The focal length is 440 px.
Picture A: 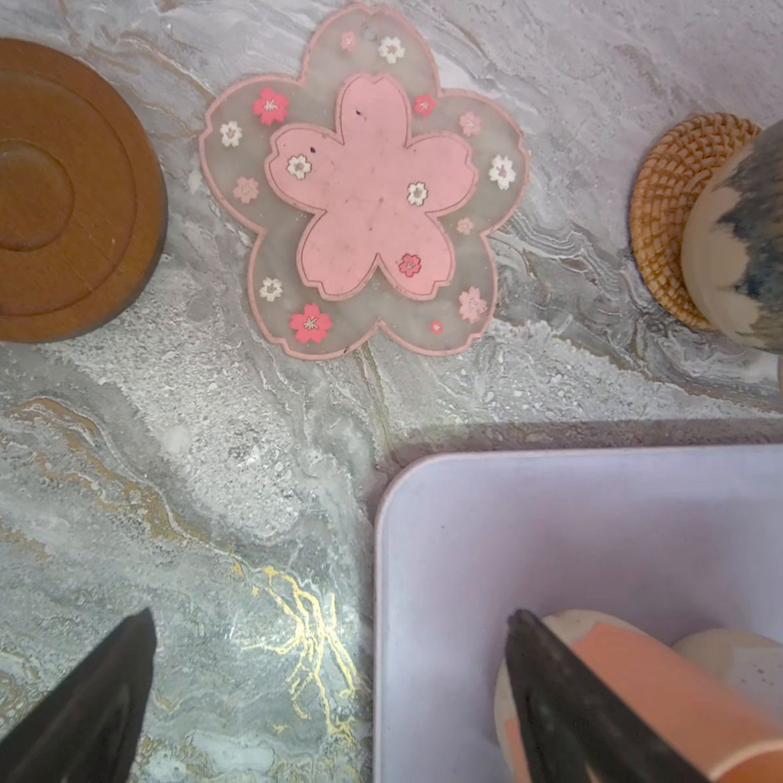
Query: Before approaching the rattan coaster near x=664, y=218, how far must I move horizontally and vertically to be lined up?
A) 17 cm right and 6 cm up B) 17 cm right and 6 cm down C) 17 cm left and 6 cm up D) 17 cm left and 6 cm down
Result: A)
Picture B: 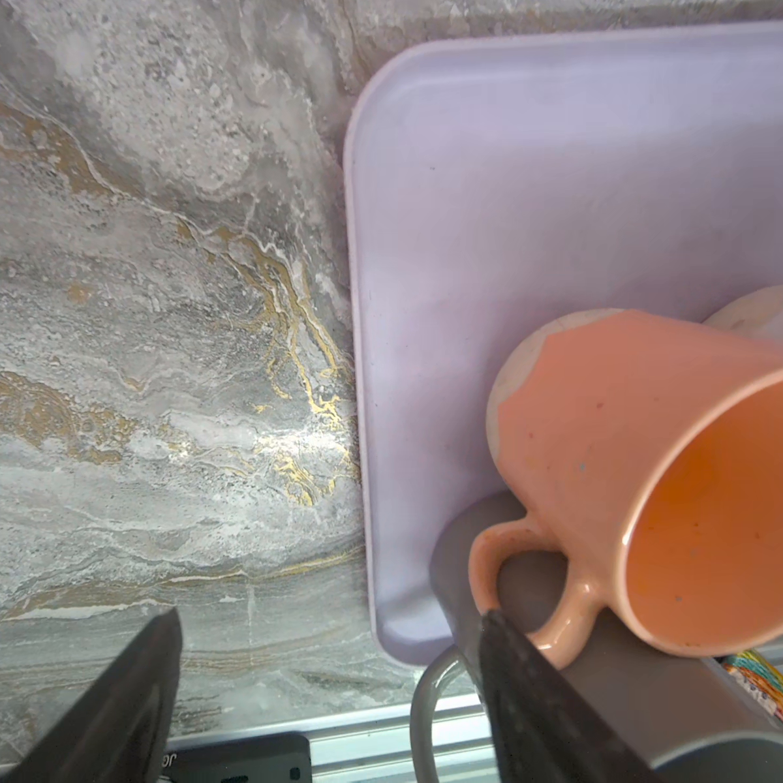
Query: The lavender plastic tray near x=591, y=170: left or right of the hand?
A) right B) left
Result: A)
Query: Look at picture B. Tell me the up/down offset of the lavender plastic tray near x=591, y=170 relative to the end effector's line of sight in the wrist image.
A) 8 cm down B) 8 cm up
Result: B)
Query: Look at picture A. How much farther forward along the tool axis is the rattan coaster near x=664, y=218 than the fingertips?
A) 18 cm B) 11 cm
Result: A)
